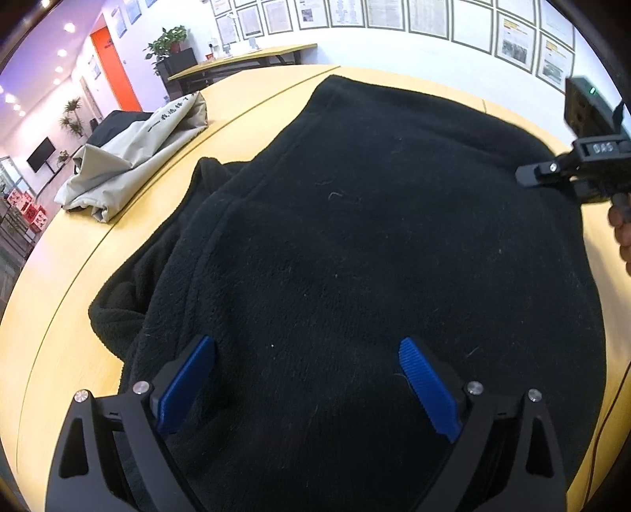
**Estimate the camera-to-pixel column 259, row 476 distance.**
It's roughly 7.4cm from the lens.

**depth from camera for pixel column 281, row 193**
Its depth is about 15.4cm.

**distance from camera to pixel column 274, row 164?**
Roughly 17.0cm from the viewpoint.

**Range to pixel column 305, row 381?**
It's roughly 9.9cm from the lens.

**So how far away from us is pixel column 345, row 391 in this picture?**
It's roughly 9.5cm from the lens.

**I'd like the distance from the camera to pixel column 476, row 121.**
17.8cm or so.

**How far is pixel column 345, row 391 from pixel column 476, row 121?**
Roughly 28.4cm.

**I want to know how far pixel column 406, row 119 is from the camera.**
That's 19.5cm.

